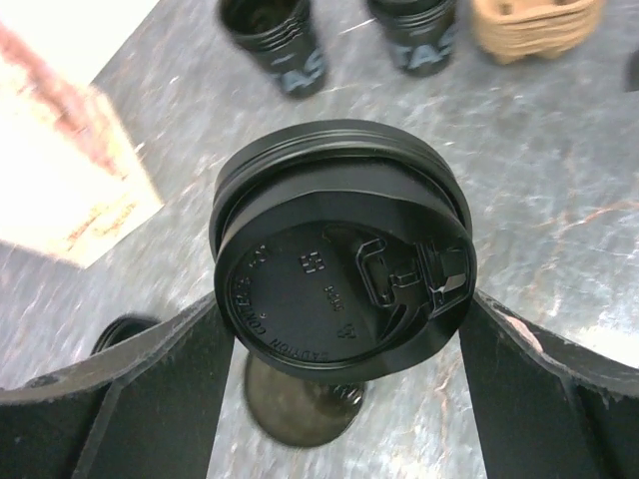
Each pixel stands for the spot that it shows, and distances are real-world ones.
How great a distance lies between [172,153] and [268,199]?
45.2 centimetres

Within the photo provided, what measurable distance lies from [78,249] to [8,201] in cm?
9.7

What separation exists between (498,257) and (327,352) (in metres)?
0.28

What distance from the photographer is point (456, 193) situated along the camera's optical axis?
12.0 cm

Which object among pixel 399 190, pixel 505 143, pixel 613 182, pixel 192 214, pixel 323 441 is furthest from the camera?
pixel 192 214

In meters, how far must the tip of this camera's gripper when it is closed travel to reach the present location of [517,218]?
0.28

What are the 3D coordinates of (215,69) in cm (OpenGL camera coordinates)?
(-12.8, 21.0, -54.3)

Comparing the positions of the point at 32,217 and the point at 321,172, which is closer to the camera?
the point at 321,172

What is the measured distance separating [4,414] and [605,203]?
0.41 metres

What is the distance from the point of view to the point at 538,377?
80mm

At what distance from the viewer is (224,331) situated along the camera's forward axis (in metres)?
0.13

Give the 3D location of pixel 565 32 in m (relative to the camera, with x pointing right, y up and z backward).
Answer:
(0.206, 0.173, -0.344)

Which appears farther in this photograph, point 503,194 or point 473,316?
point 503,194

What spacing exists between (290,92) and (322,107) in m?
0.04

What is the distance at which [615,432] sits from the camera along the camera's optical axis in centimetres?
5.6

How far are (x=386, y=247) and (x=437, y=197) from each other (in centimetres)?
1.9

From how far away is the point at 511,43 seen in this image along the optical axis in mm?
360

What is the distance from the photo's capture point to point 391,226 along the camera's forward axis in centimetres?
10.8

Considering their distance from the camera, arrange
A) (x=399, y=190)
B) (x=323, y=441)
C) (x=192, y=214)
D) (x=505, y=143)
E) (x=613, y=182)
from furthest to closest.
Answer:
(x=192, y=214)
(x=505, y=143)
(x=613, y=182)
(x=323, y=441)
(x=399, y=190)

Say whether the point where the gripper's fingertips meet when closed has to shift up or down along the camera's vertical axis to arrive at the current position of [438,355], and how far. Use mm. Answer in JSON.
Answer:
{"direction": "down", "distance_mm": 78}

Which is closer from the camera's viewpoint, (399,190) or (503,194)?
(399,190)

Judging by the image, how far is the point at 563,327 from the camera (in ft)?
1.07

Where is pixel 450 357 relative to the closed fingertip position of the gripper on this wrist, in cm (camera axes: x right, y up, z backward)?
(9.9, -7.9, -20.0)

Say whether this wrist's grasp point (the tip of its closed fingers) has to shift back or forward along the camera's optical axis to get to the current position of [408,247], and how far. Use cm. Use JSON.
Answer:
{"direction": "back", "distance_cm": 3.6}

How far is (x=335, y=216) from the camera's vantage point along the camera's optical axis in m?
0.11

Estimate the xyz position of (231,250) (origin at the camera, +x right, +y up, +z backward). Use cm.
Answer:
(-2.2, -0.3, -11.2)

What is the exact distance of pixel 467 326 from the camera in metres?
0.13
